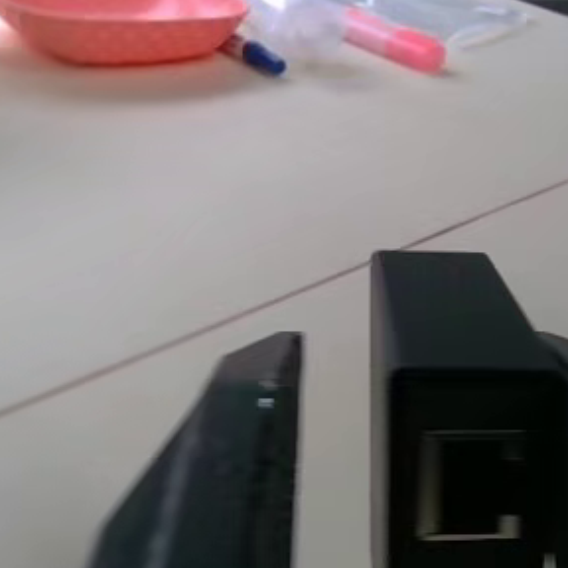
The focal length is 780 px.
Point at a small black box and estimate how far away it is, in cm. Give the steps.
Pixel: (466, 379)
Opposite edges: (373, 507), (547, 507)
Size in the image = 547 - 373 = 174 px
True size: about 1.8 cm
Depth = focal length * true size / size in the image = 780 * 1.8 / 174 = 8.1 cm
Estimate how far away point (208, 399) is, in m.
0.079
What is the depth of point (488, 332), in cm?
8.7
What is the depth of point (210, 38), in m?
0.489
